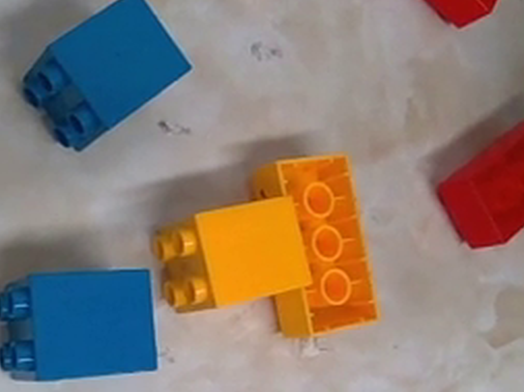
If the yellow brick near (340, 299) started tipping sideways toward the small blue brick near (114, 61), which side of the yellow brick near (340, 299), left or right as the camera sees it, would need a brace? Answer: Left
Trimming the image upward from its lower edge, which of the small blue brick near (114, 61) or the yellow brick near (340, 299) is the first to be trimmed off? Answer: The yellow brick
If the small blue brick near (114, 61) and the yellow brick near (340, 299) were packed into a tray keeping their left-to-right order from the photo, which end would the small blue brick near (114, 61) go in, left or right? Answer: Left
